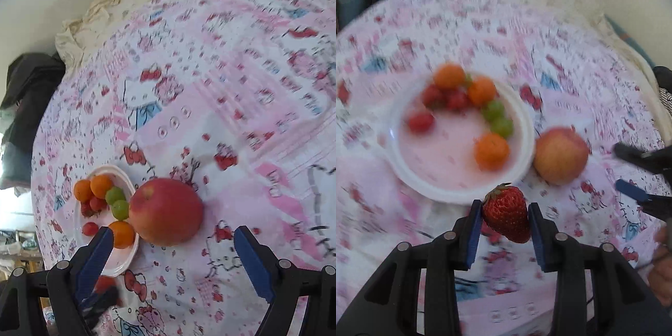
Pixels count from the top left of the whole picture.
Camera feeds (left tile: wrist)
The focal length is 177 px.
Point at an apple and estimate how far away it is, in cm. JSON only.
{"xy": [165, 211], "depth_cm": 16.6}
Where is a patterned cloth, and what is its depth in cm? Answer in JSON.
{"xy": [266, 106], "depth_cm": 15.8}
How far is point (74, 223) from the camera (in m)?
0.325
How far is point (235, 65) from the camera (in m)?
0.181
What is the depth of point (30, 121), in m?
0.605
